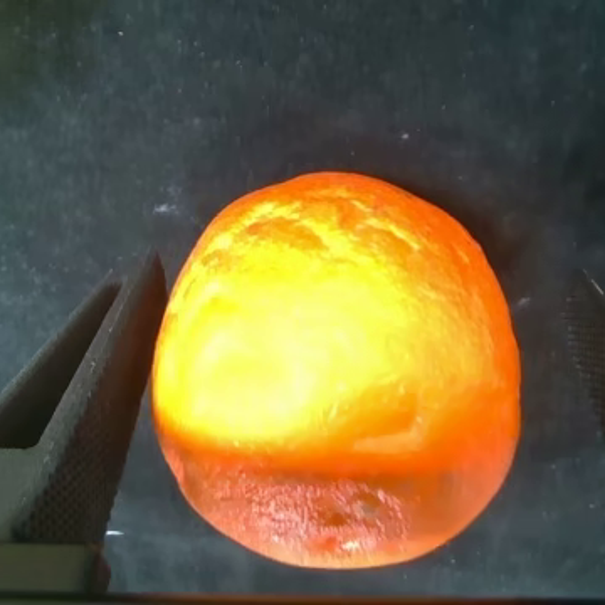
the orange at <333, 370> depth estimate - 7.8 centimetres
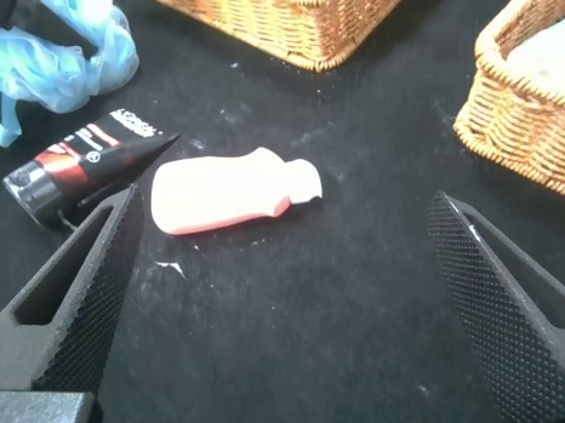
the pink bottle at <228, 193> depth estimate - 26.4 centimetres
